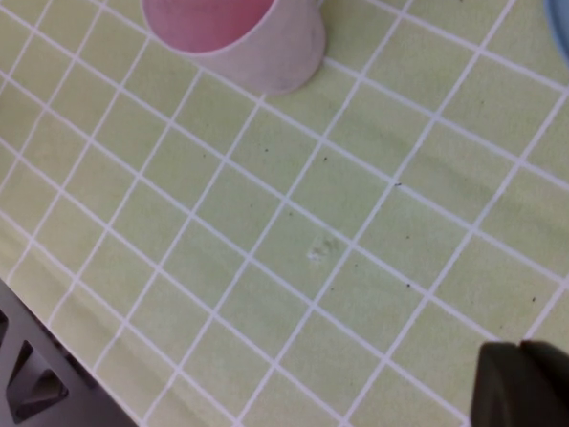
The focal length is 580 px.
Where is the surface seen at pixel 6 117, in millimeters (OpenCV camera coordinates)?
(-202, -69, 424)

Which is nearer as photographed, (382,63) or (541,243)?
(541,243)

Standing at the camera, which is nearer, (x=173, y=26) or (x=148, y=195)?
(x=173, y=26)

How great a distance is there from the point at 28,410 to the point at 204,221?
0.33 metres

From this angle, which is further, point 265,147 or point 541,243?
point 265,147

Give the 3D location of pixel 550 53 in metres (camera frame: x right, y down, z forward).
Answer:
(0.140, -0.084, 0.308)

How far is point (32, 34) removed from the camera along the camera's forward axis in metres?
0.42

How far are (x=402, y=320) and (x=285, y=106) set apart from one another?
14.0cm

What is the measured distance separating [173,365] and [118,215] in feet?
0.34

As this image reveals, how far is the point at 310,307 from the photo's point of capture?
0.33 meters

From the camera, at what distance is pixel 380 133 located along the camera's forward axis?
33.4 cm

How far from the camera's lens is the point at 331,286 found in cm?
32.3

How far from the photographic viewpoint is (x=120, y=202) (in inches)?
14.80

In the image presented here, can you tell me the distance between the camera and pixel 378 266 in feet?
1.04

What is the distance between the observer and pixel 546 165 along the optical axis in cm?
29.8

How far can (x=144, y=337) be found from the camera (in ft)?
1.18

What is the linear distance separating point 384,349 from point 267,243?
3.52 inches

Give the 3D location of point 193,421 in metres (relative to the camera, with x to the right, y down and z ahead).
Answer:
(-0.054, 0.124, 0.343)

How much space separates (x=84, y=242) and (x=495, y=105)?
26.6 centimetres

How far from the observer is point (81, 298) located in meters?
0.38

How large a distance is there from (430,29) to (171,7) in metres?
0.15
